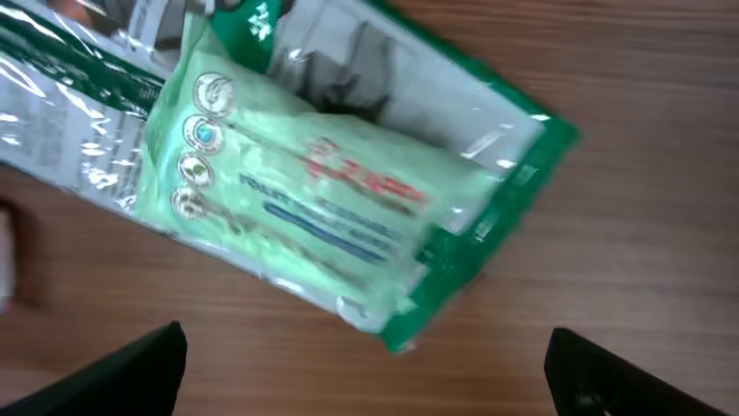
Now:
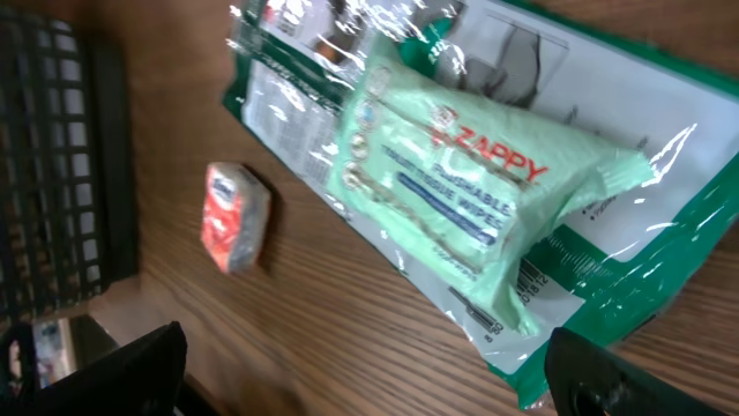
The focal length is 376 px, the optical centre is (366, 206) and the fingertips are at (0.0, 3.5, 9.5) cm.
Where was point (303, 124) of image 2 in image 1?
[50, 116]
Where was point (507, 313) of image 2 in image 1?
[390, 305]
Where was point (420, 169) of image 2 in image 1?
[297, 201]
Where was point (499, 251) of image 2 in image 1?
[393, 270]
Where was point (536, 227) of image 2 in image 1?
[419, 242]
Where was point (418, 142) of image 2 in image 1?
[290, 174]
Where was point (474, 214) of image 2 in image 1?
[368, 243]
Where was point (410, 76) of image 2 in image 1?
[260, 88]
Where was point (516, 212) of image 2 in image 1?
[411, 239]
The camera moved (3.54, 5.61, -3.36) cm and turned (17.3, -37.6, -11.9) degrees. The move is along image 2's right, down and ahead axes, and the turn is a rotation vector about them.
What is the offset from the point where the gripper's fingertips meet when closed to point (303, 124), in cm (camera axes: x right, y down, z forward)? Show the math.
Match in image 1: (50, 116)
Lens distortion: small
Corrected for the turn = (50, 116) rotated by (-17.3, 37.6, 11.9) degrees = (361, 216)
Disparity in y = 216 - 124 = 92 px
Pixels from centre = 216 - 206 = 10 px
Depth = (focal length × move down - pixels from centre × move ahead) / disparity = (376 × 5.61 - 10 × (-3.36)) / 92 = (2109.36 - (-33.6)) / 92 = 2142.96 / 92 = 23.3 cm
Right of the camera = (x - centre x) × depth / focal length = (303 - 366) × 23.3 / 376 = -3.9 cm
Down from the camera = (y - centre y) × depth / focal length = (124 - 206) × 23.3 / 376 = -5.1 cm
Offset = (right, down, depth) - fingertips = (-3.9, -5.1, 23.3) - (0.0, 3.5, 9.5) = (-3.9, -8.6, 13.8) cm
Would closing now pinch that exact spot? no
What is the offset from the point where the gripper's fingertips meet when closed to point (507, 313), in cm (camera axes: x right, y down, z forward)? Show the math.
Match in image 1: (390, 305)
Lens distortion: small
Corrected for the turn = (390, 305) rotated by (-17.3, 37.6, 11.9) degrees = (676, 545)
Disparity in y = 545 - 313 = 232 px
Pixels from centre = 545 - 206 = 339 px
Depth = (focal length × move down - pixels from centre × move ahead) / disparity = (376 × 5.61 - 339 × (-3.36)) / 232 = (2109.36 - (-1139.04)) / 232 = 3248.4 / 232 = 14.0 cm
Right of the camera = (x - centre x) × depth / focal length = (507 - 366) × 14.0 / 376 = 5.2 cm
Down from the camera = (y - centre y) × depth / focal length = (313 - 206) × 14.0 / 376 = 4.0 cm
Offset = (right, down, depth) - fingertips = (5.2, 4.0, 14.0) - (0.0, 3.5, 9.5) = (5.2, 0.5, 4.5) cm
Would closing now pinch that exact spot? no
